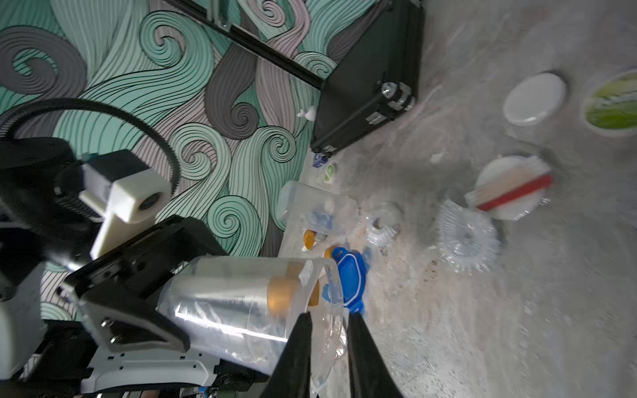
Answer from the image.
Question: Should the end effector go left or right so it's aligned with the container at (235,301)?
Answer: left

Question: 2 cm forward along the gripper axis — would that still leave it short of the container at (235,301)? Return a boolean.
Answer: true

